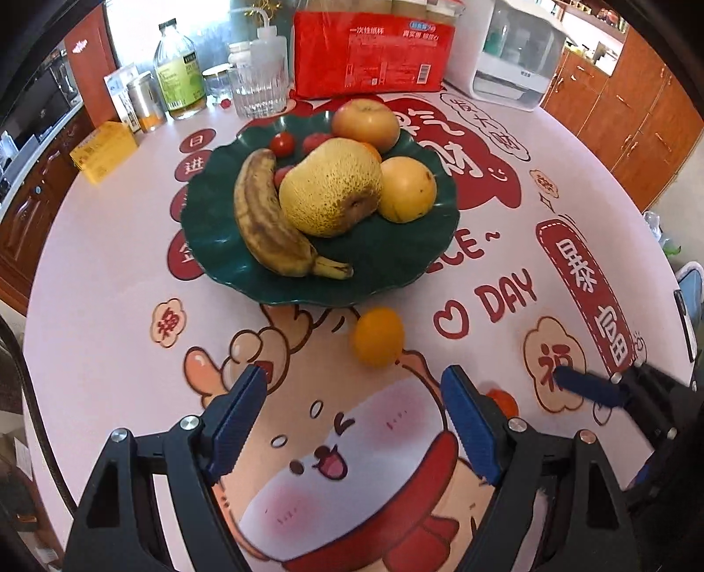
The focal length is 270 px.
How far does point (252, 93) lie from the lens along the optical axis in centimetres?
27.2

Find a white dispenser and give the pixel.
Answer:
(514, 66)

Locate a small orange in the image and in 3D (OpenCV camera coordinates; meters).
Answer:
[378, 336], at (0.016, 0.022, 0.154)

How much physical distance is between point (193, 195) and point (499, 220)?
0.295m

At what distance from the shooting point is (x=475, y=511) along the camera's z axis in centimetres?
12.8

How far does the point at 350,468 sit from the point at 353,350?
75 millimetres

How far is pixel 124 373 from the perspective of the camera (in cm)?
15.2

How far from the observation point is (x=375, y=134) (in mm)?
213

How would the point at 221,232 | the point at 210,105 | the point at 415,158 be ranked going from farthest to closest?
the point at 210,105
the point at 415,158
the point at 221,232

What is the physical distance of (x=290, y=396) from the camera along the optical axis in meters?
0.160

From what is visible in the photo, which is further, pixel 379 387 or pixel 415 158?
pixel 415 158

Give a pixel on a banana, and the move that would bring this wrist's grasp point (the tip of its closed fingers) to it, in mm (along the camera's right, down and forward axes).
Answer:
(264, 219), offset (-58, -88, 40)

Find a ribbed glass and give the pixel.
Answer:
(257,94)

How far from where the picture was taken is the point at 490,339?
0.184m

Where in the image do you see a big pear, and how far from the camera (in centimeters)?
[330, 188], 15.0 centimeters

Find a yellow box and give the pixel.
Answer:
(104, 149)

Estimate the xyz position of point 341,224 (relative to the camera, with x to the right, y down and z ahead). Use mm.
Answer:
(-6, -47, 169)

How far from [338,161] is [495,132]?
35.8 centimetres

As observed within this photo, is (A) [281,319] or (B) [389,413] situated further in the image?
(A) [281,319]

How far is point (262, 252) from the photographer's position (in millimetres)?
168

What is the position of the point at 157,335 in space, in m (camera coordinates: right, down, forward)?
(-0.148, 0.028, 0.169)

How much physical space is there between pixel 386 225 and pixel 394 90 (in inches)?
12.88

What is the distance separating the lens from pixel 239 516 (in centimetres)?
12.1
